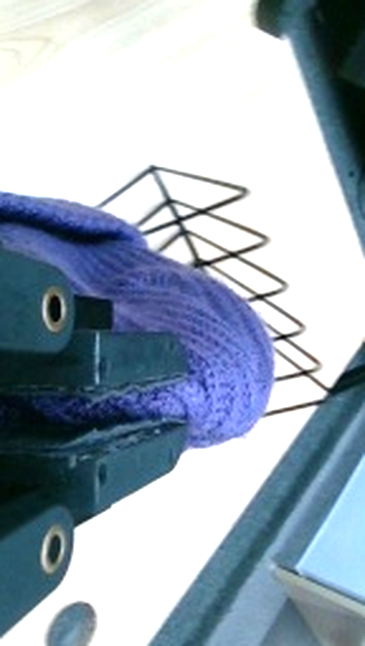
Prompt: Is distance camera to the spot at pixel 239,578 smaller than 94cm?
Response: no

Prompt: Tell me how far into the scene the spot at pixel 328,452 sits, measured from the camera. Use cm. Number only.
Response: 173.1

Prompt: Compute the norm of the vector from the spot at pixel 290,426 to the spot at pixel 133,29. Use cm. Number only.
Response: 43.1

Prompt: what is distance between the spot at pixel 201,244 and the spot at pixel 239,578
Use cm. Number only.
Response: 121.9

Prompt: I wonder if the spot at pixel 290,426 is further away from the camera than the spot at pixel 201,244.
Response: yes

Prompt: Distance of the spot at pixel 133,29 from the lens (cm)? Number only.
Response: 46.9

